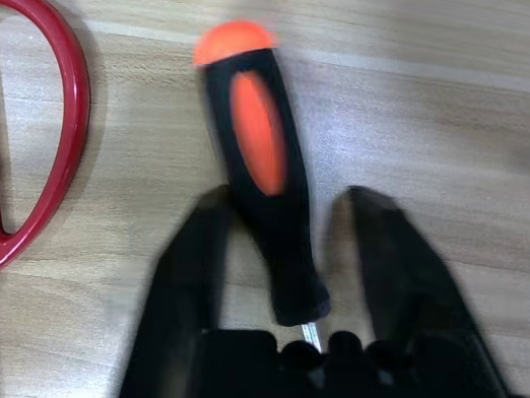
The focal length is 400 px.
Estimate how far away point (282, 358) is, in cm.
6.1
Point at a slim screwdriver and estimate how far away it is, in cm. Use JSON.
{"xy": [262, 209], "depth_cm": 10.4}
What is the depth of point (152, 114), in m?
0.118
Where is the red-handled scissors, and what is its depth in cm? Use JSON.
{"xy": [3, 128], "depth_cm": 11.9}
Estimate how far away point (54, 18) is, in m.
0.113
